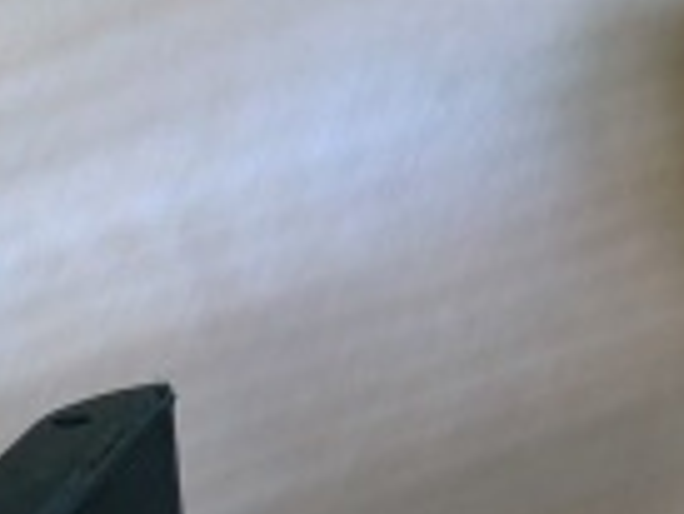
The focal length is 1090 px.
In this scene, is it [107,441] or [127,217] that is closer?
[107,441]

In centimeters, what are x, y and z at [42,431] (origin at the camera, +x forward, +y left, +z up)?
(9.2, 2.5, -1.5)

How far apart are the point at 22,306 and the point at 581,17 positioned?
89 millimetres

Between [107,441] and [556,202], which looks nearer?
[107,441]

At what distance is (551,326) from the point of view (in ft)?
0.486

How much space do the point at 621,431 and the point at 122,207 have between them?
2.98 inches

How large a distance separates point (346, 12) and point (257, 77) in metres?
0.016

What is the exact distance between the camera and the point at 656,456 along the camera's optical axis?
0.468ft

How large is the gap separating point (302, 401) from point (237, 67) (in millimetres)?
49

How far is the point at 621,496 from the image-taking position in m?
0.141

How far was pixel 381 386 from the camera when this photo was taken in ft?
0.484

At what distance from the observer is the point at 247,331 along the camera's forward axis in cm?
15.1

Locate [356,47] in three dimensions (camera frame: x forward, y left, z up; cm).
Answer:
(16.0, -0.3, 3.0)

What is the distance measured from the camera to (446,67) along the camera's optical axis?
0.521 feet

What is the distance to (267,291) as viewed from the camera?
15.2 cm

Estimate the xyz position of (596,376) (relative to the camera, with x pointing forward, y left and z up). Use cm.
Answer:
(14.6, -3.5, -1.6)

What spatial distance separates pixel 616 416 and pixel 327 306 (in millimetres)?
43

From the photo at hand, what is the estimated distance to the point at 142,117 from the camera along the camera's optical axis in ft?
0.524

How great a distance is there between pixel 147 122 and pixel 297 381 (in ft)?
0.140

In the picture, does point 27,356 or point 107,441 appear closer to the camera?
point 107,441

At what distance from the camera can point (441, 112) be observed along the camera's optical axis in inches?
6.19
